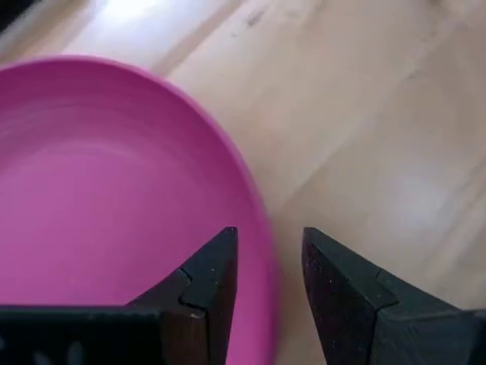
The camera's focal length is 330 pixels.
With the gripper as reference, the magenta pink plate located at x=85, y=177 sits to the left.
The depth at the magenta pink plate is 15cm.
